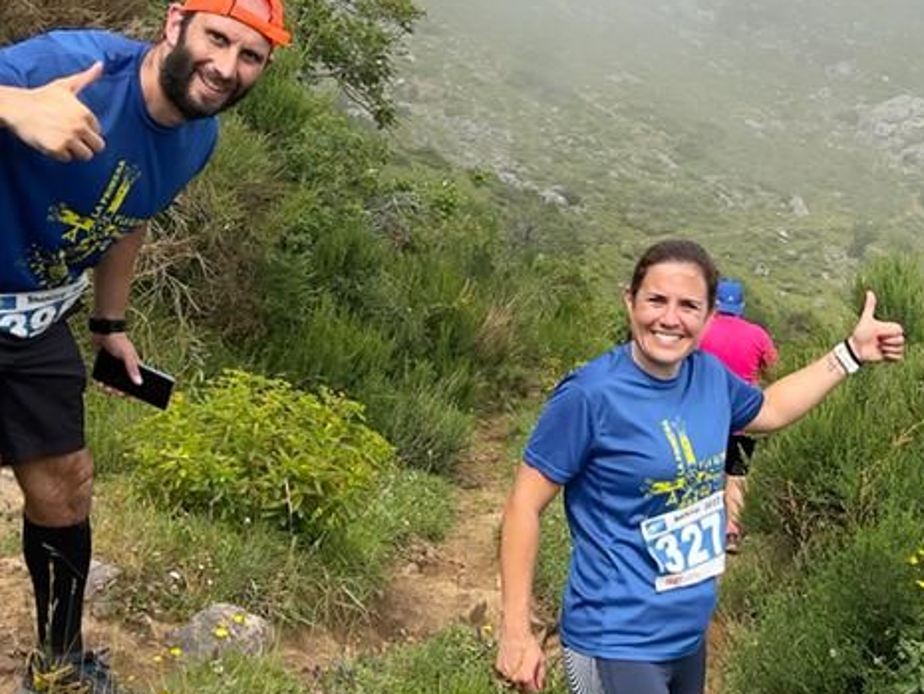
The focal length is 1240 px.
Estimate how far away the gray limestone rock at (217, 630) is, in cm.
457.0
